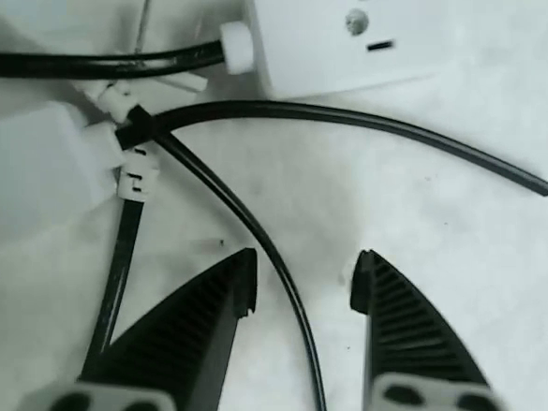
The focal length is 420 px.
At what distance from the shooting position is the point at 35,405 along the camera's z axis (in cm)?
7.2

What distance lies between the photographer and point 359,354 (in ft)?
0.45

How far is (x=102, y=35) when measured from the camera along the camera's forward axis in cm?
11.5

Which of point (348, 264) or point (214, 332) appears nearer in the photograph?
point (214, 332)

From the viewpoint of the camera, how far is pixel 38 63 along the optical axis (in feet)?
0.35

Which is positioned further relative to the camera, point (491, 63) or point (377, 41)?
point (491, 63)

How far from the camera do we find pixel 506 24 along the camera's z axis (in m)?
0.13

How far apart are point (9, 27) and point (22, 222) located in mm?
54

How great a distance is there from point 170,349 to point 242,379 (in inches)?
2.03

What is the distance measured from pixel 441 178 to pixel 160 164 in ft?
0.28

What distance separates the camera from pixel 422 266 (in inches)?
5.32

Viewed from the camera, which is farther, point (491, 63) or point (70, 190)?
point (491, 63)

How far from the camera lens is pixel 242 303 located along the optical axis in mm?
117

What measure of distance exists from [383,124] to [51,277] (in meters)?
0.11

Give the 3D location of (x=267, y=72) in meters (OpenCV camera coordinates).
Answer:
(-0.002, -0.032, 0.101)

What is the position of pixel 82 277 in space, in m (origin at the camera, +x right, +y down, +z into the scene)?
(-0.056, 0.021, 0.125)

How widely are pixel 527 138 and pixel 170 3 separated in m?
0.11

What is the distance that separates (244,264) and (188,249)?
20 millimetres

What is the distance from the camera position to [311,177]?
0.13m

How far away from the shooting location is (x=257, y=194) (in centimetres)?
12.6

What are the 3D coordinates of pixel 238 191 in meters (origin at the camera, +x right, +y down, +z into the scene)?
(-0.011, -0.004, 0.126)
